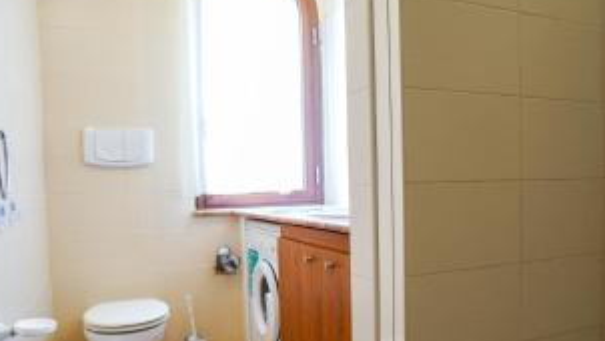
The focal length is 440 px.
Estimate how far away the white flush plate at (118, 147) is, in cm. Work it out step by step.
Edges: (82, 147), (155, 148)
Physical size ≈ 37.9 cm
Apparent size = √((155 − 82)² + (148 − 147)²) = 73 px
Depth = focal length × physical size / apparent size = 440 × 37.9 / 73 = 228.4 cm
